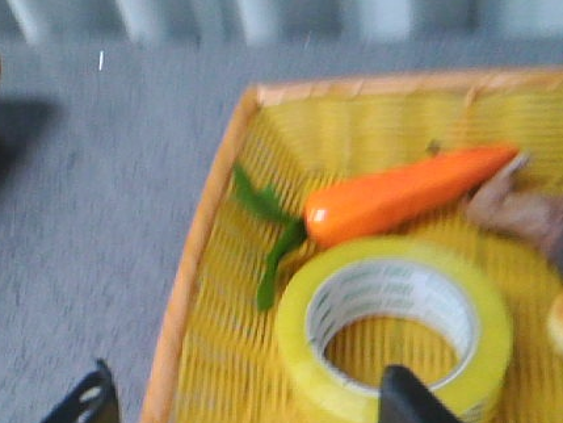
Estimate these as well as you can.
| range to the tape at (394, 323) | 0.375 m |
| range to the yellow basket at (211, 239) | 0.371 m |
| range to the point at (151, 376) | 0.309 m |
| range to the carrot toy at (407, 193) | 0.398 m |
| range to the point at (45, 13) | 0.691 m |
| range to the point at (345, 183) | 0.409 m |
